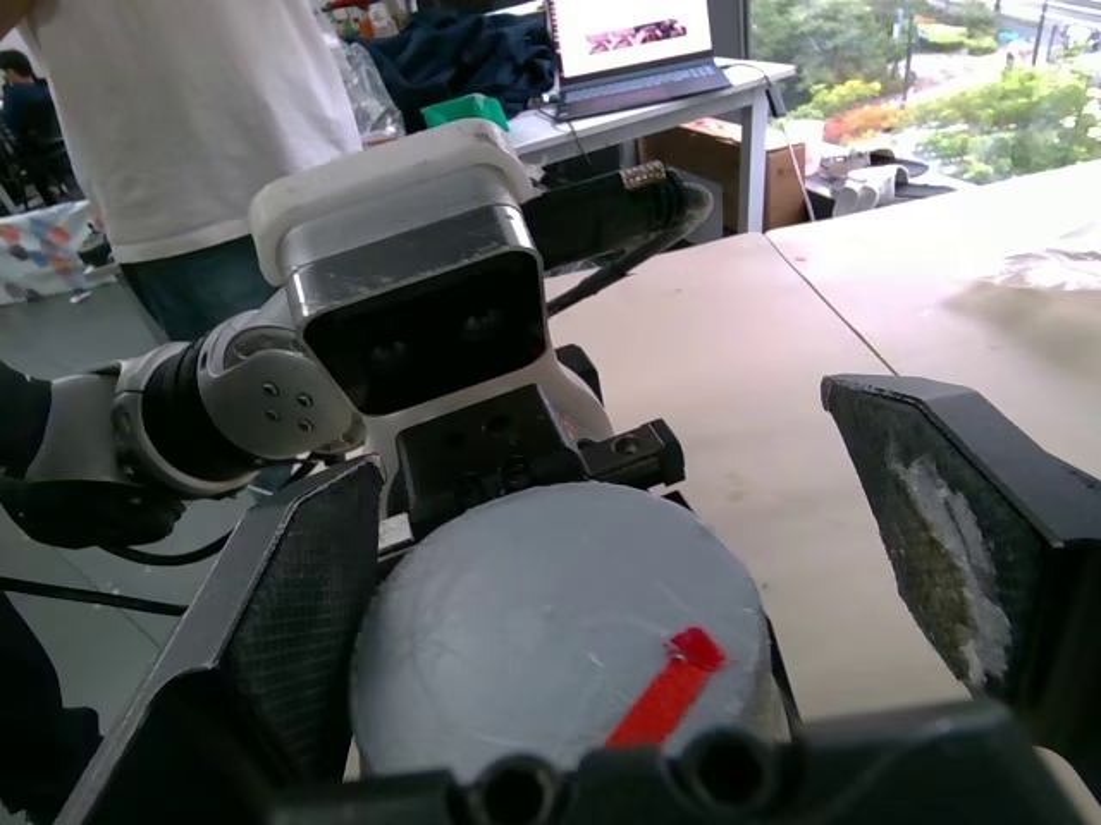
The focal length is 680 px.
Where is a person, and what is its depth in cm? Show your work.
Position in the image: (191, 121)
Opposite edges: (79, 183), (341, 78)
Apparent size = √((341 - 79)² + (183 - 78)²) = 282 px
Physical size ≈ 38.2 cm
Depth = focal length · physical size / apparent size = 680 · 38.2 / 282 = 92.1 cm
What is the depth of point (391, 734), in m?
0.07
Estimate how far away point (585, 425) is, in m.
0.16
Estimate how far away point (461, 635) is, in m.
0.08
